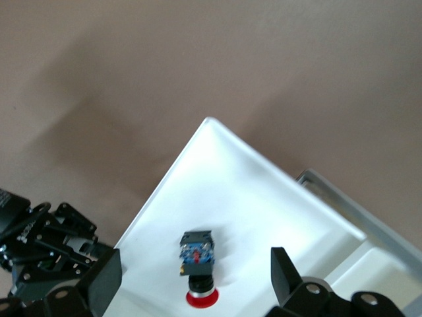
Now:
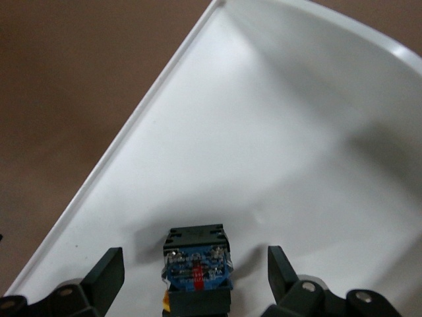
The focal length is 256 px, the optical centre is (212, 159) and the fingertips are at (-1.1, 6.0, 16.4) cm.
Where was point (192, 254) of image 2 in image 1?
[193, 246]
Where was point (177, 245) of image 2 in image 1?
[186, 241]
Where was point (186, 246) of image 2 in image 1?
[191, 242]
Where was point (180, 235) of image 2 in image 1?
[188, 236]
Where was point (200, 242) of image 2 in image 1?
[197, 240]
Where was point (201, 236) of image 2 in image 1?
[198, 238]
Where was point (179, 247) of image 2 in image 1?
[187, 243]
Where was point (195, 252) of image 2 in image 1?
[195, 245]
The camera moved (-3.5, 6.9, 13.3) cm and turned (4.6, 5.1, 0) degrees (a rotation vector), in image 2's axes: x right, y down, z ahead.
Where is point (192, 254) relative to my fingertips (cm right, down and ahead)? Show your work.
In image 1: (193, 246)
Lens distortion: small
With the camera's turn undone = (193, 246) rotated by (-4.6, -5.1, 0) degrees = (169, 271)
Shift in x = 169 - 192 = -23 px
Pixels from centre = 169 - 212 = -43 px
Depth = (focal length * move right - pixels from centre * move ahead) / shift = (256 * (-3.5) - (-43) * 13.3) / (-23) = (-896 - (-571.9)) / (-23) = -324.1 / (-23) = 14.1 cm
Right of the camera = (x - centre x) * depth / focal length = (192 - 212) * 14.1 / 256 = -1.1 cm
Down from the camera = (y - centre y) * depth / focal length = (254 - 159) * 14.1 / 256 = 5.2 cm
Offset = (right, down, depth) - fingertips = (-1.1, 5.2, 14.1) - (-1.1, 6.0, 16.4) = (0.0, -0.8, -2.3) cm
If I closed now, would that point be between the fingertips? yes
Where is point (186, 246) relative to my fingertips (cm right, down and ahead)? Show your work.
In image 1: (191, 242)
Lens distortion: small
With the camera's turn undone = (191, 242) rotated by (-4.6, -5.1, 0) degrees = (167, 267)
Shift in y = 267 - 246 = 21 px
Pixels from centre = 267 - 159 = 108 px
Depth = (focal length * move down - pixels from centre * move ahead) / shift = (256 * 6.9 - 108 * 13.3) / 21 = (1766.4 - 1436.4) / 21 = 330 / 21 = 15.7 cm
Right of the camera = (x - centre x) * depth / focal length = (186 - 212) * 15.7 / 256 = -1.6 cm
Down from the camera = (y - centre y) * depth / focal length = (246 - 159) * 15.7 / 256 = 5.3 cm
Offset = (right, down, depth) - fingertips = (-1.6, 5.3, 15.7) - (-1.1, 6.0, 16.4) = (-0.5, -0.7, -0.7) cm
If I closed now, would that point be between the fingertips? yes
